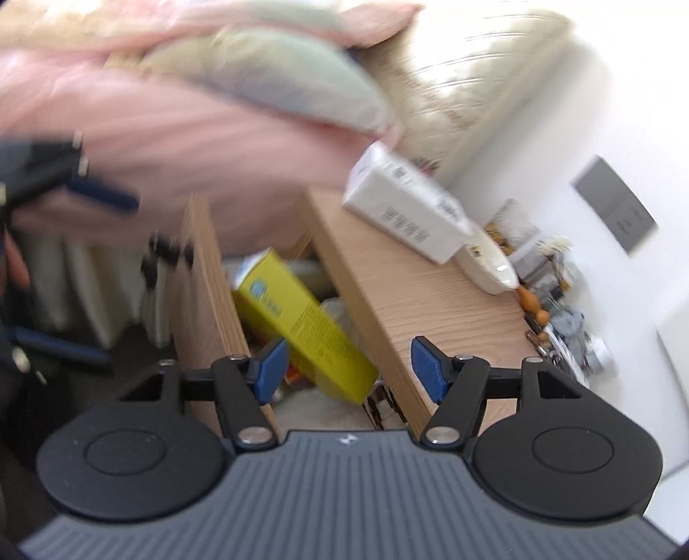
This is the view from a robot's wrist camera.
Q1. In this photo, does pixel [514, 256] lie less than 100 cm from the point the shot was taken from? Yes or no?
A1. yes

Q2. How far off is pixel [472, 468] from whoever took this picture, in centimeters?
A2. Maybe 4.7 cm.

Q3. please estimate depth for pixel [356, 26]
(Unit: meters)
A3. Depth: 0.524 m.

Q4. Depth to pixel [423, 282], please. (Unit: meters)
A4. 0.315 m, roughly.

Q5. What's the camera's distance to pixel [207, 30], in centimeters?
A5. 34.1 cm.

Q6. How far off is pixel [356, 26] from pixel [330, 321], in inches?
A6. Approximately 23.6 in.

